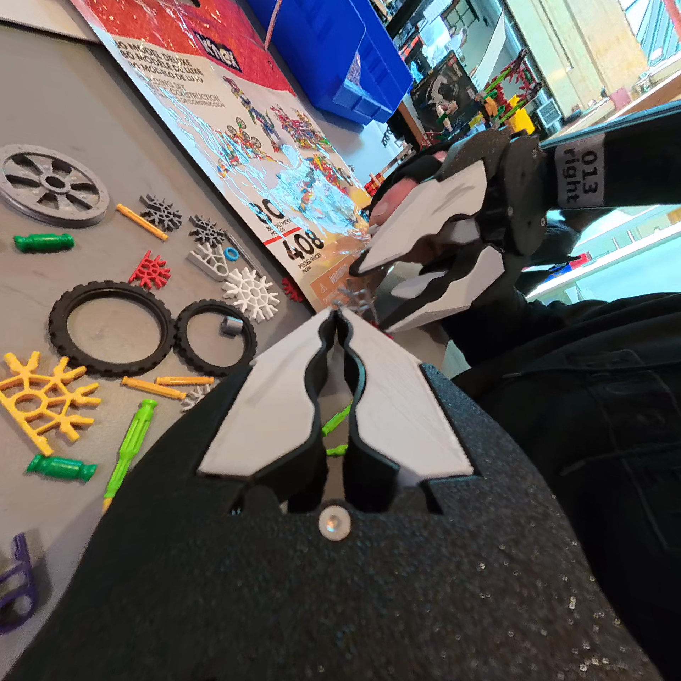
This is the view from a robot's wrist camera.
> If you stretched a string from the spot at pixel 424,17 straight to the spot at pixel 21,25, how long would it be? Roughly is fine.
592 cm
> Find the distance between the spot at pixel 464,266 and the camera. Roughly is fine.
18 cm
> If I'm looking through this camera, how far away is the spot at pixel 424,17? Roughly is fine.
397 cm
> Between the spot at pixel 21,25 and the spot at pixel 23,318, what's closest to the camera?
the spot at pixel 23,318
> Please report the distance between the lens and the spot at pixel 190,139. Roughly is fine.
20 cm
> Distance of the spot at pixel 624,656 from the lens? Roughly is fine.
4 cm
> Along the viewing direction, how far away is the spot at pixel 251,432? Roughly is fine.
7 cm
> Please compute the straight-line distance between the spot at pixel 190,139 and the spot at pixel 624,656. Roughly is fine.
28 cm
